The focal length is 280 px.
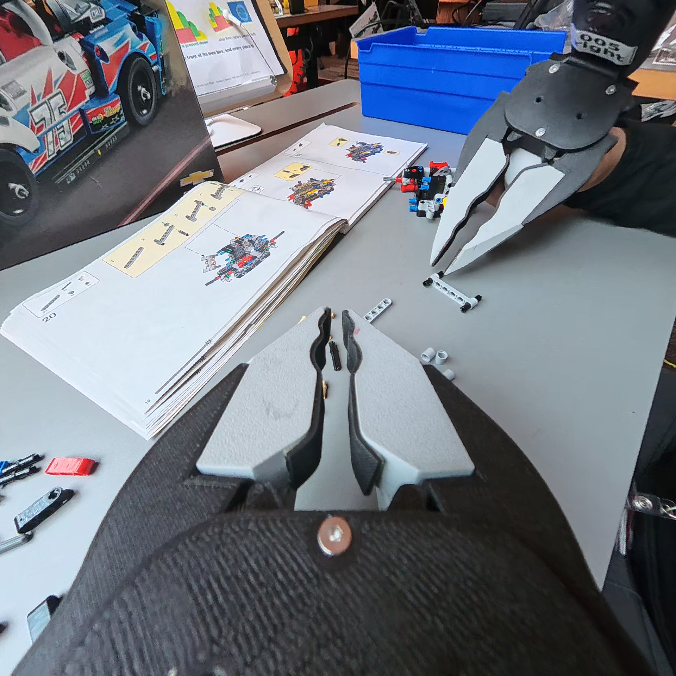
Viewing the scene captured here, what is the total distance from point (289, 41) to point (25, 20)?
212.6 centimetres

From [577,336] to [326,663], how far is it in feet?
0.86

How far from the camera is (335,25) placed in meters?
1.75

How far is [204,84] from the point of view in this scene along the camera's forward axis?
1.276 ft

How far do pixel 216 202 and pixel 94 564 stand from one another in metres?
0.35

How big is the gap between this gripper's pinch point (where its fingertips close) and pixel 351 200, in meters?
0.24

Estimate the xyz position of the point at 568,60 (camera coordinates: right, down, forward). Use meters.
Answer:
(0.160, -0.193, 0.197)

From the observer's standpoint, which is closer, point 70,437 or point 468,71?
point 70,437

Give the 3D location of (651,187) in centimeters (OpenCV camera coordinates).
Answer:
(29.2, -14.0, 26.4)

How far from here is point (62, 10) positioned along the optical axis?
0.23 metres

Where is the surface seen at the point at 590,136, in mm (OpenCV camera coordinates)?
(172, -137, 193)

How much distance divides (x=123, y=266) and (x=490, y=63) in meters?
0.54

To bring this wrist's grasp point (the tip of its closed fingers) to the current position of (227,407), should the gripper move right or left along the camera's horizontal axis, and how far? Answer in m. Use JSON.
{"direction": "left", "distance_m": 0.031}

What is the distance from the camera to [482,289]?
0.25 m

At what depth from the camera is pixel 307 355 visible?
9.9 centimetres

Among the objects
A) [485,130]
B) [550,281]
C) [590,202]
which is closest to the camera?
[485,130]

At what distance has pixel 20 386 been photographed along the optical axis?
8.00 inches

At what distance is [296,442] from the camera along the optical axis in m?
0.07

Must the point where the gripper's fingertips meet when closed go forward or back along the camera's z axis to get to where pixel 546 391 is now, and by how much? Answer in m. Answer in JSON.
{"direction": "forward", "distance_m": 0.037}

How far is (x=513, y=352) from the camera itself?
0.21 meters

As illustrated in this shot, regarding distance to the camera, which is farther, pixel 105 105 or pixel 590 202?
pixel 590 202

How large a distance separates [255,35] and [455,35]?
0.38 metres

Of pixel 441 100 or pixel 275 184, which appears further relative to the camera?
pixel 441 100

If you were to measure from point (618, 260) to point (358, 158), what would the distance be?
340 millimetres

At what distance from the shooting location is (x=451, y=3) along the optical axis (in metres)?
2.50

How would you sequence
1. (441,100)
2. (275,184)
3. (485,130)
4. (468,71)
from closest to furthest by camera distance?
(485,130) < (275,184) < (468,71) < (441,100)

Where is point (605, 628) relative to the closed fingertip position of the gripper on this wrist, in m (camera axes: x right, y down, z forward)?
(0.041, 0.059, -0.109)
